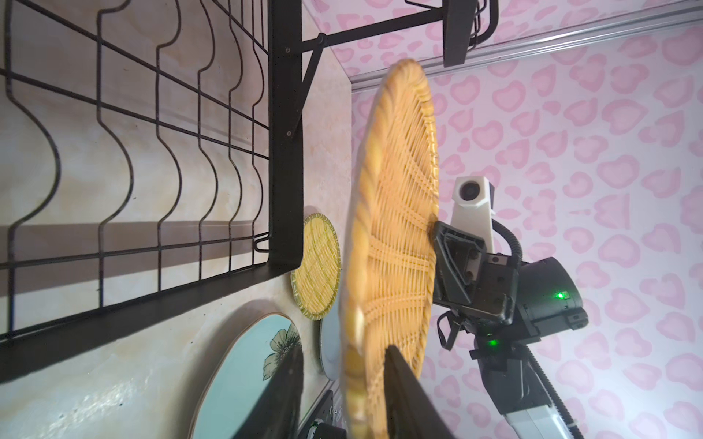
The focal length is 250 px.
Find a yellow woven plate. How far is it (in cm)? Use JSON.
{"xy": [316, 276], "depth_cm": 46.4}
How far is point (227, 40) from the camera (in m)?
0.278
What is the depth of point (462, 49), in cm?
20.5
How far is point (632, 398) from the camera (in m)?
0.553
